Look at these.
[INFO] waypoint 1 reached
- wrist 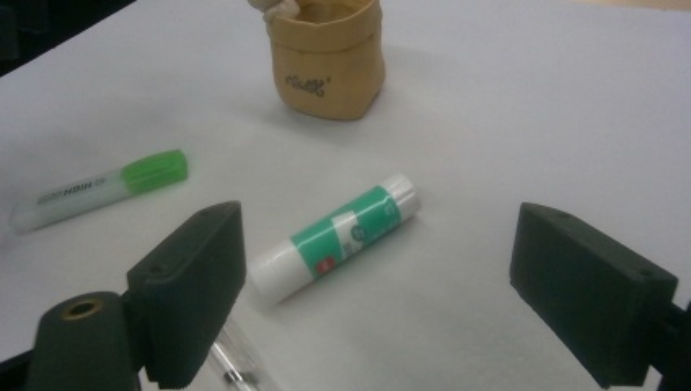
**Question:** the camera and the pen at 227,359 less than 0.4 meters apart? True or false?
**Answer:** true

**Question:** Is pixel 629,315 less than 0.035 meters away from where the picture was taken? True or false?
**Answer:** false

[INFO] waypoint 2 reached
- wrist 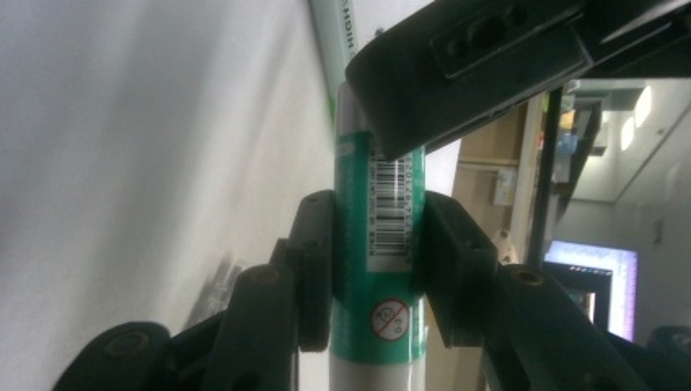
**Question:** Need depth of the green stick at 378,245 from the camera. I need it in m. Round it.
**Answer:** Its depth is about 0.07 meters.

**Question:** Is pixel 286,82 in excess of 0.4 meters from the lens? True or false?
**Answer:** false

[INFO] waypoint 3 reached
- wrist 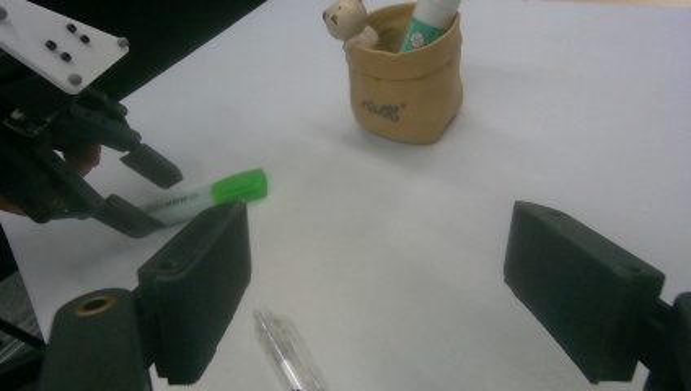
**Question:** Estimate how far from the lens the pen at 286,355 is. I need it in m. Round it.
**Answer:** About 0.19 meters.

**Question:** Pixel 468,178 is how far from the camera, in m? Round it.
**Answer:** Looks like 0.24 meters.

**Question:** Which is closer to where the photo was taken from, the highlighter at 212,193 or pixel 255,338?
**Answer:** pixel 255,338

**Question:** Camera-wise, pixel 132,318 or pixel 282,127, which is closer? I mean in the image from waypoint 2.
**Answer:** Pixel 132,318 is closer to the camera.

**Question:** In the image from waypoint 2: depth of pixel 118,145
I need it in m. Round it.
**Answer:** 0.10 meters.

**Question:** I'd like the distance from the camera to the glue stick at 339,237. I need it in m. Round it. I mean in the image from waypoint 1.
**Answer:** It's about 0.18 meters away.

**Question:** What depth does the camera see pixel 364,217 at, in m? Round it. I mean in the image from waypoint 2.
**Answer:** It's 0.08 meters away.

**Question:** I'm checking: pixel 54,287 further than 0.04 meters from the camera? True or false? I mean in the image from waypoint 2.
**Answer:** true

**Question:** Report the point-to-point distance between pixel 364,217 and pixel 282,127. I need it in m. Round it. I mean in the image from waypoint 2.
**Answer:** Close to 0.11 meters.

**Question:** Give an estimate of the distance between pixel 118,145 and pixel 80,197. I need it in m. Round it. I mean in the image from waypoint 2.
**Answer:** Roughly 0.02 meters in a straight line.

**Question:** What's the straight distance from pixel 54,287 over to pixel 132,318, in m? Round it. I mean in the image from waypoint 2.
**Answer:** ~0.03 meters

